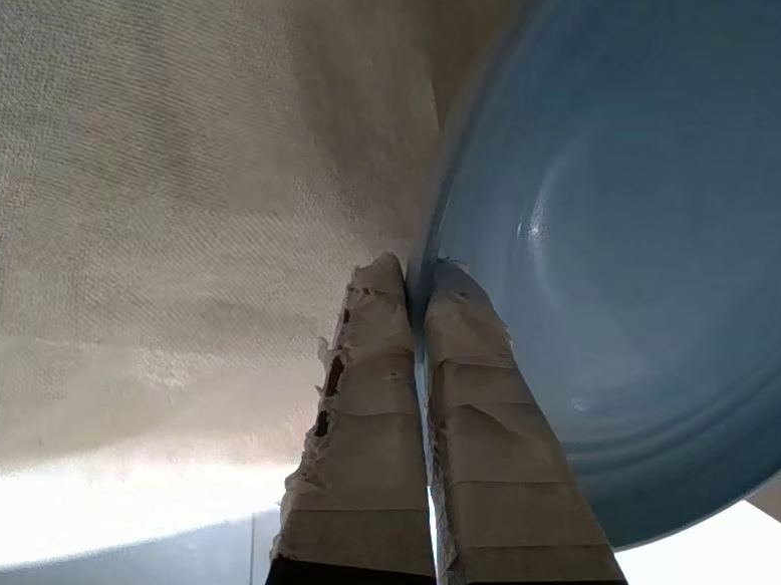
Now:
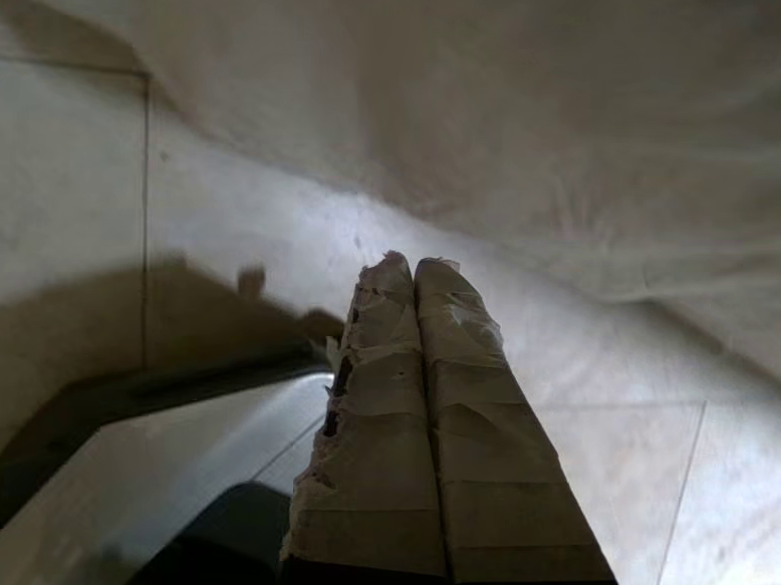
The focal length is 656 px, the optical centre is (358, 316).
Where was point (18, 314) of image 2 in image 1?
out of view
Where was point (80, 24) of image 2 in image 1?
out of view
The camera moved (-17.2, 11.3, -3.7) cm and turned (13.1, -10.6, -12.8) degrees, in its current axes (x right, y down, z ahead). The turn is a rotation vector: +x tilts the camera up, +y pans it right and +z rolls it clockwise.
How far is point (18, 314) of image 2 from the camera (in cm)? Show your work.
Match in image 1: out of view, so can't triangulate
Depth by eye: about 59.1 cm
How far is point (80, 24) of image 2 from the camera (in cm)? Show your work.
Match in image 1: out of view, so can't triangulate
Depth by eye: about 54.7 cm
